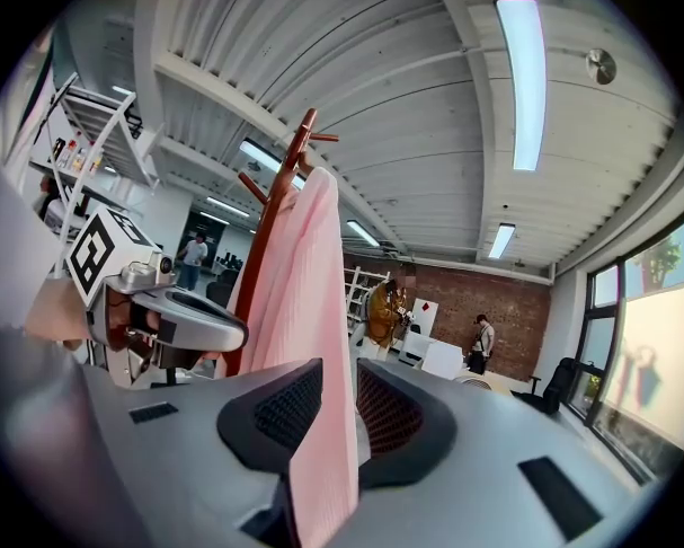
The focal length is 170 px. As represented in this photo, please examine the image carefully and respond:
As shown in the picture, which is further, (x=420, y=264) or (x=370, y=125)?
(x=420, y=264)

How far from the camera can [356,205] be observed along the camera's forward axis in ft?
9.274

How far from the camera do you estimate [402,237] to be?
4049 mm

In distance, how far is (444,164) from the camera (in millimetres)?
1521

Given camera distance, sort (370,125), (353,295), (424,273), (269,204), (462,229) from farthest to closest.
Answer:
(353,295) > (424,273) > (462,229) > (370,125) > (269,204)

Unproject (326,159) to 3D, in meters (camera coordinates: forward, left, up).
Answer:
(2.045, 0.212, 1.554)

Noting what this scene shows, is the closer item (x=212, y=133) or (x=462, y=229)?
(x=212, y=133)

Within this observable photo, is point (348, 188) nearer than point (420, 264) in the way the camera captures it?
Yes

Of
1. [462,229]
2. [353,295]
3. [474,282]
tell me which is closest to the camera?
[462,229]

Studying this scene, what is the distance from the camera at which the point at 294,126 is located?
1540mm

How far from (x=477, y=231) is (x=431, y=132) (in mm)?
2199

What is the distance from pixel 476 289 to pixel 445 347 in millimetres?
2965

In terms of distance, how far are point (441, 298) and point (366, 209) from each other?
9.239ft

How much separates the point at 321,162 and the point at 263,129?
0.859 m

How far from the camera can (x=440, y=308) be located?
3.804 metres

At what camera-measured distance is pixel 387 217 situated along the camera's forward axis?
3.257 m

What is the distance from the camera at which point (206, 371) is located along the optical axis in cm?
139.5

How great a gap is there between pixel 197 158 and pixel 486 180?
4.410 metres

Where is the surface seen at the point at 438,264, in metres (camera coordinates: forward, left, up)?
(3.931, -2.428, 0.237)

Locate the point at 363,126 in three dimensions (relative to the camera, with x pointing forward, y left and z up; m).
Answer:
(1.383, -0.217, 1.475)

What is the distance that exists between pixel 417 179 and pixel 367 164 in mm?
676

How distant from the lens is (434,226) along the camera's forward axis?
2.985 m

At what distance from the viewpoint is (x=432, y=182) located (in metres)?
1.886
